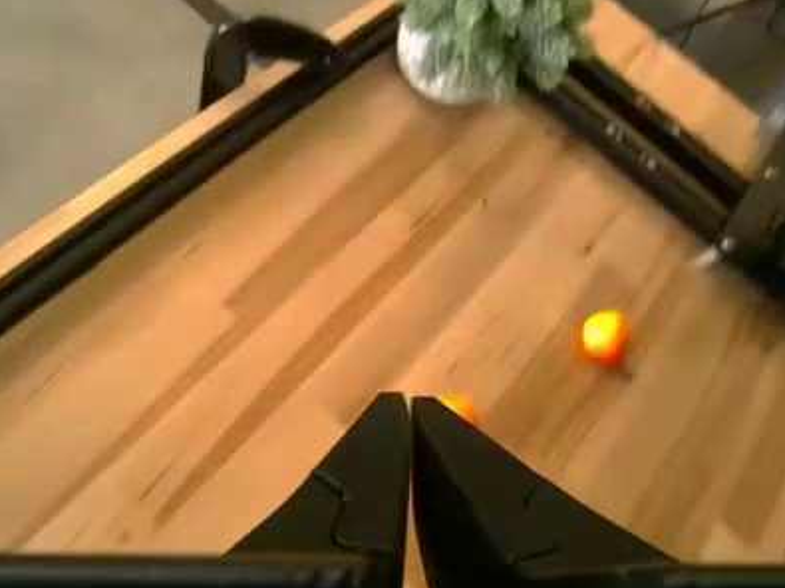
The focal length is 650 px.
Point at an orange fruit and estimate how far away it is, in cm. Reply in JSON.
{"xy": [607, 334], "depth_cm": 44.2}
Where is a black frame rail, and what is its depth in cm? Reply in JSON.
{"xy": [8, 318], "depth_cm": 35.8}
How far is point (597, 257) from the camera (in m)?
0.496
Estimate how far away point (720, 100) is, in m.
0.597
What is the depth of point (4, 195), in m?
1.246
